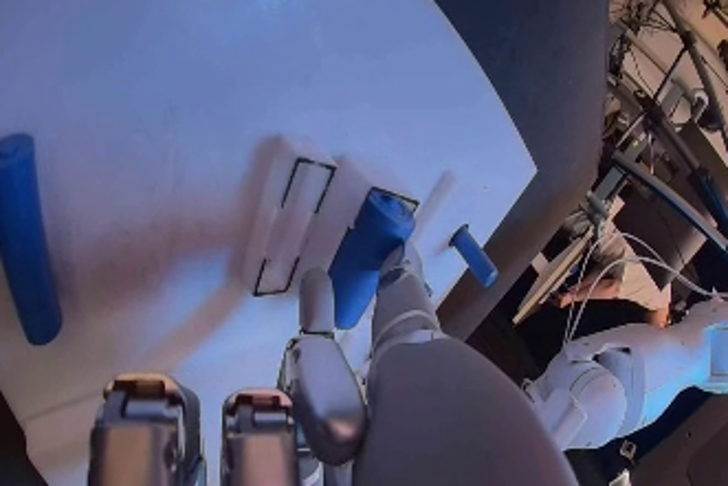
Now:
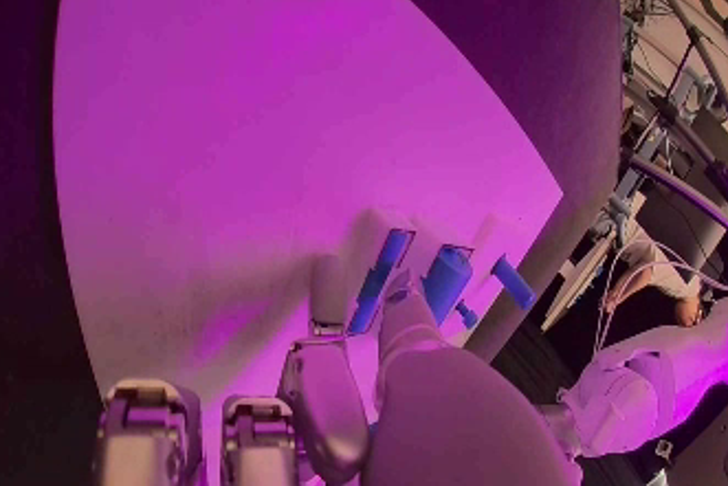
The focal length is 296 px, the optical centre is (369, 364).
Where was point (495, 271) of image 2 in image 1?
[455, 242]
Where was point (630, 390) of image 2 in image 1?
[596, 385]
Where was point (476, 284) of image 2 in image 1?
[431, 251]
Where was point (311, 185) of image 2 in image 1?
[204, 101]
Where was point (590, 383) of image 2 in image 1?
[556, 375]
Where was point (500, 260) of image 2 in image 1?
[461, 230]
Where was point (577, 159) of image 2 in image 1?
[554, 136]
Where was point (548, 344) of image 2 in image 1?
[518, 336]
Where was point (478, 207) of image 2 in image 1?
[432, 161]
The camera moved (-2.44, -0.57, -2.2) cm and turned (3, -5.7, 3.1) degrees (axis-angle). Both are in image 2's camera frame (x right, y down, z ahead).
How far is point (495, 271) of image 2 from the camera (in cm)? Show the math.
Match in image 1: (455, 242)
Lens distortion: too large to triangulate
Depth by eye ≈ 24.9 cm
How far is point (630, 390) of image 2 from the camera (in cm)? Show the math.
Match in image 1: (596, 385)
Lens distortion: too large to triangulate
Depth by eye ≈ 27.1 cm
